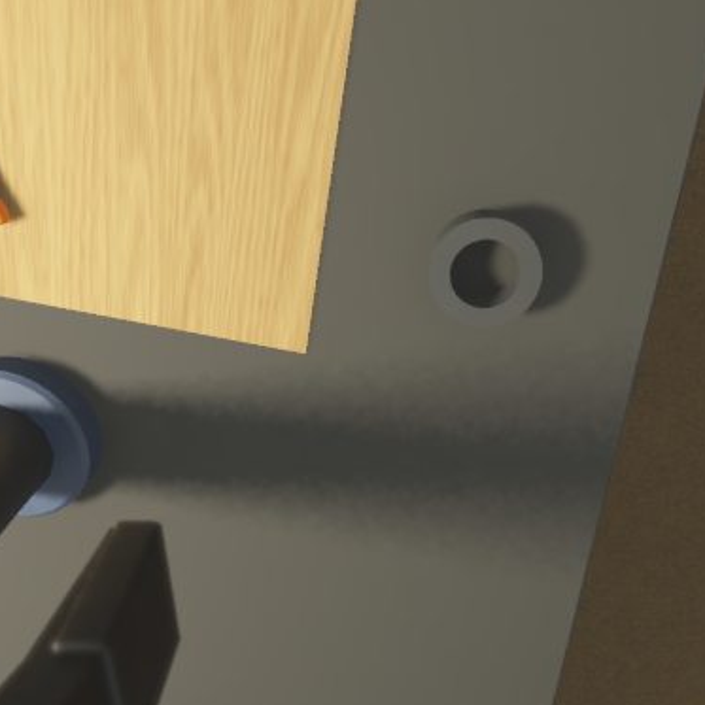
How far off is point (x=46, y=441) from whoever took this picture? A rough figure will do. The estimated depth of point (x=46, y=441) from the camera is 0.40 m.
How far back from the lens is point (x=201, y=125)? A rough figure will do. The camera's distance to point (x=201, y=125) comes out to 0.35 m.
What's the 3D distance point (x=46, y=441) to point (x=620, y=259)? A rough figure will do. Measured in 3D, the distance from point (x=46, y=441) to point (x=620, y=259) is 0.30 m.
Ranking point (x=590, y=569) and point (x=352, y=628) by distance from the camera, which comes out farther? Between point (x=590, y=569) and point (x=352, y=628), the object deeper in the scene is point (x=590, y=569).
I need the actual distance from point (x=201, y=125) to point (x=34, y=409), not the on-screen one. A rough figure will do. In the real scene, point (x=201, y=125) and point (x=34, y=409) are separated by 0.17 m, point to point.
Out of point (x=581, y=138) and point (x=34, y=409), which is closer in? Between point (x=581, y=138) and point (x=34, y=409), the one that comes first in depth is point (x=581, y=138).
